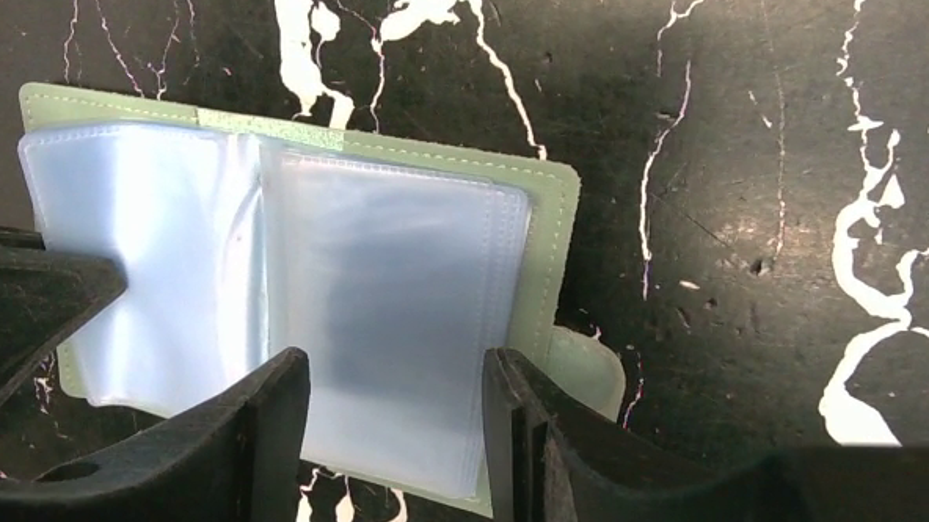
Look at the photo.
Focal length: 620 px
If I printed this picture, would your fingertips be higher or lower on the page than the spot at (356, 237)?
lower
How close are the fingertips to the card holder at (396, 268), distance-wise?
about 2.4 cm
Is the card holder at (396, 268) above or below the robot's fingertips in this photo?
above
